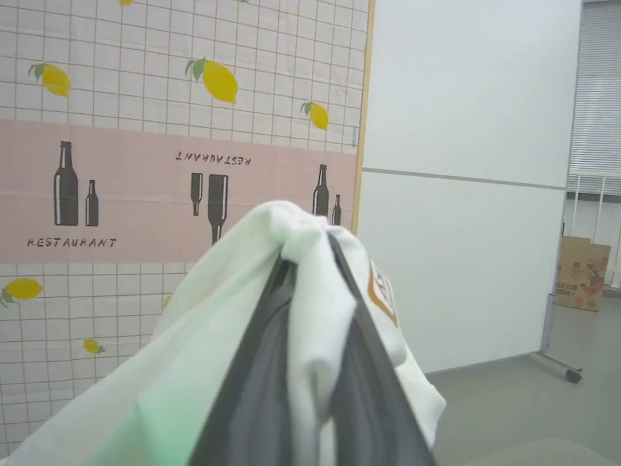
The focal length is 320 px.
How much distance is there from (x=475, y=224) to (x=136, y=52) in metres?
1.251

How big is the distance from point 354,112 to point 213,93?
0.368 m

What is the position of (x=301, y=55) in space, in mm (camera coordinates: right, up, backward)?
(-22, 455, -784)

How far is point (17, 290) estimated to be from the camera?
66.6 centimetres

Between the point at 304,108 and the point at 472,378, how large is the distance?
4.607ft

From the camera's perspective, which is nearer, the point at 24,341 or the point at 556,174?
the point at 24,341

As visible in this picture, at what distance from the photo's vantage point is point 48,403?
0.722 m

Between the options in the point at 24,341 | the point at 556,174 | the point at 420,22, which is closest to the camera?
the point at 24,341

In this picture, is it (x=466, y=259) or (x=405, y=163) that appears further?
(x=466, y=259)

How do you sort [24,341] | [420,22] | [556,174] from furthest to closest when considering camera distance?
[556,174] > [420,22] > [24,341]

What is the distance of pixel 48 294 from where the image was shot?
0.687 m

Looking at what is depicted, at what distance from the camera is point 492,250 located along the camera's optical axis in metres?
1.338

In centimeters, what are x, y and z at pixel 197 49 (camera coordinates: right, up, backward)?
(-27.0, 44.0, -72.2)

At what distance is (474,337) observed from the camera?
1398 mm

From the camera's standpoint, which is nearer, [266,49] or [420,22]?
[266,49]

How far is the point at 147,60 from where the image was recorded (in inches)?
27.24

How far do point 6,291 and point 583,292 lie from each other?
2762 millimetres

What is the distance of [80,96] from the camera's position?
0.659 meters

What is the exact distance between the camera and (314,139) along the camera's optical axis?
84.0cm

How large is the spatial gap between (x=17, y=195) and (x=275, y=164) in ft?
1.908

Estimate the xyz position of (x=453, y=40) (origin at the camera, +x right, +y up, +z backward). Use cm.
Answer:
(45.8, 61.6, -98.0)

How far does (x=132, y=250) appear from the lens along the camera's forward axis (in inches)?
28.78

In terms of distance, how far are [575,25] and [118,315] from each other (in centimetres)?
182.2
